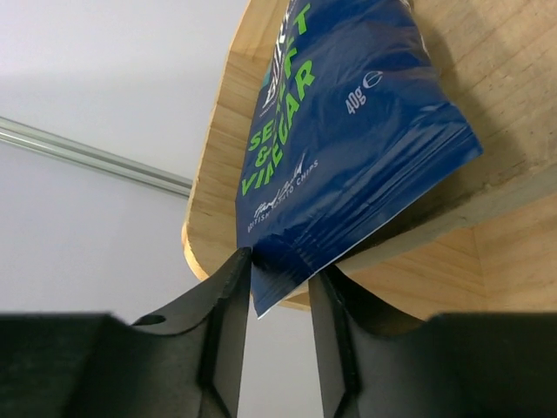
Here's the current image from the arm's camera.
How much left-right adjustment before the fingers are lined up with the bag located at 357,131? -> About 0.9 inches to the right, I think.
